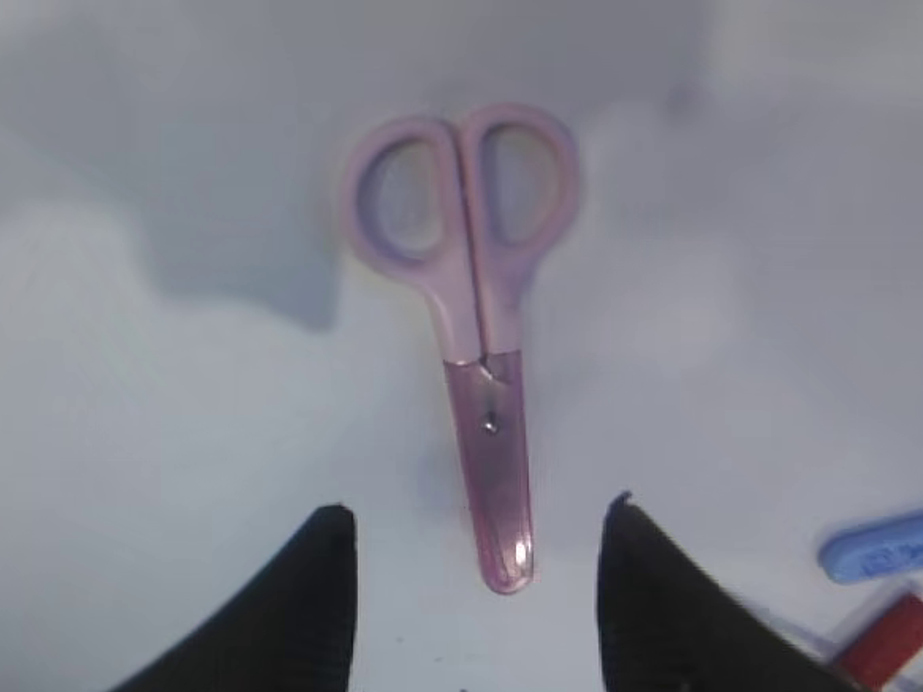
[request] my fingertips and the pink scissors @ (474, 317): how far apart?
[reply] 7.0 centimetres.
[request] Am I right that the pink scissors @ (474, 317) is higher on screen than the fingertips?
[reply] Yes.
